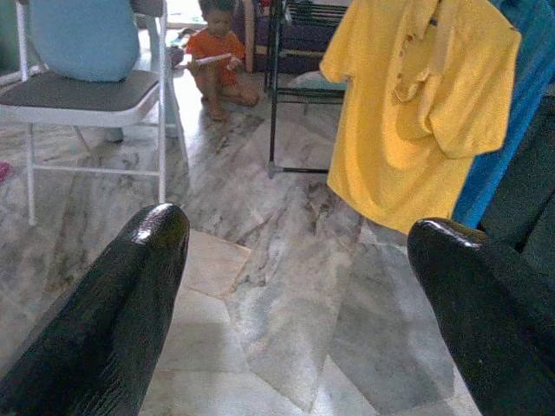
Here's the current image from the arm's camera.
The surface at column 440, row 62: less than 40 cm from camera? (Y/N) N.
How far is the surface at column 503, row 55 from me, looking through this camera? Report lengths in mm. 694 mm.
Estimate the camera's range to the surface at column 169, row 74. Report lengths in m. 1.150 m.
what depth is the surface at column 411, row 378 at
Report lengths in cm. 84.4 cm.
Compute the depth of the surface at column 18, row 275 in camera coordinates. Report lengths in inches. 38.4 in.
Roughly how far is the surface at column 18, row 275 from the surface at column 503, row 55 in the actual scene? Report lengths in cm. 130.5 cm.
